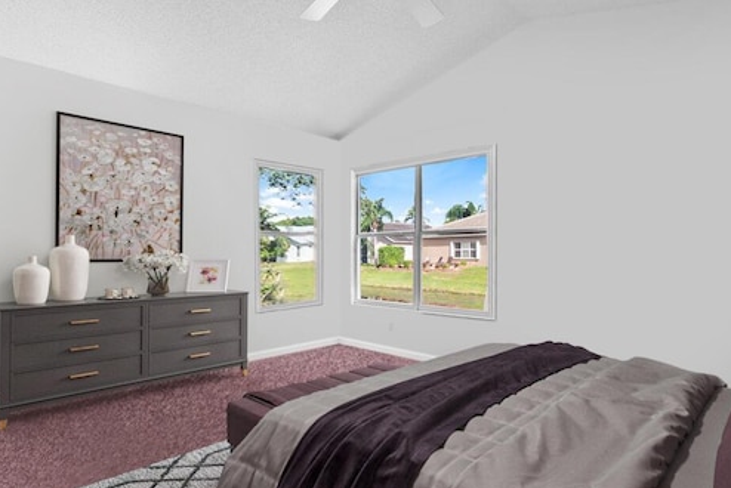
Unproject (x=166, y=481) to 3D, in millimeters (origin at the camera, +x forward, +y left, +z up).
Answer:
(2248, 926, -1106)

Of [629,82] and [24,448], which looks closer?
[24,448]

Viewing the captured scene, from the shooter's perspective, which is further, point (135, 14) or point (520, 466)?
point (135, 14)

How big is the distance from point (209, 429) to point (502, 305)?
2.71 m

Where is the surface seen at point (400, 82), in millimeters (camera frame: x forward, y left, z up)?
(4922, -344, 1604)

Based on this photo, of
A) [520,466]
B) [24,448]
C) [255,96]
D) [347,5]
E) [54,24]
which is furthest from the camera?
[255,96]

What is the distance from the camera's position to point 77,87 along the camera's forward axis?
373cm

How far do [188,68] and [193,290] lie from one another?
1.86m

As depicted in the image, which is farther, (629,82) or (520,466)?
(629,82)

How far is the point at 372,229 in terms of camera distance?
18.6ft

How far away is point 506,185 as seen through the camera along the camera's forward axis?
4.45 meters

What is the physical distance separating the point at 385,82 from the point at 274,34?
1.34 meters

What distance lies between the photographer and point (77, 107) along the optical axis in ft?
12.2

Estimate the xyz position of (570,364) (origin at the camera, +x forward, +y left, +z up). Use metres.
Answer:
(2.31, -0.97, -0.57)

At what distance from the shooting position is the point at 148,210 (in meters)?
4.12

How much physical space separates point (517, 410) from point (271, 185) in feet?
13.1

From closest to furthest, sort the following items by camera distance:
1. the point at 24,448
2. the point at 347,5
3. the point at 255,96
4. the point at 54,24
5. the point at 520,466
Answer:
the point at 520,466 < the point at 24,448 < the point at 54,24 < the point at 347,5 < the point at 255,96

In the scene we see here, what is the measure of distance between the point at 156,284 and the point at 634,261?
149 inches

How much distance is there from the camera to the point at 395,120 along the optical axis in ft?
17.4

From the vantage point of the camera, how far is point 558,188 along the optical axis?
13.6 ft

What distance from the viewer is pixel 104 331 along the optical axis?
3442mm

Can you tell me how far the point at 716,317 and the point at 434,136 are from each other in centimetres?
283

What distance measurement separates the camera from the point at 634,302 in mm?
3768
